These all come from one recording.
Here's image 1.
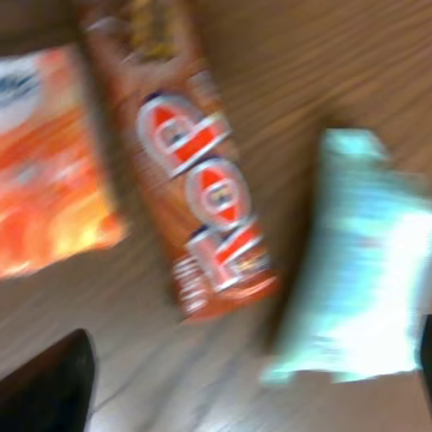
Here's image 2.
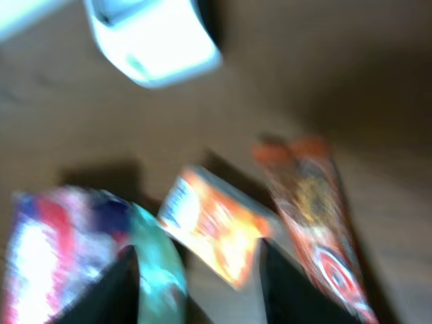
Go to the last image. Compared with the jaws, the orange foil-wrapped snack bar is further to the right in the image.
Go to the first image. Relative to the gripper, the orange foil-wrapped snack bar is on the left.
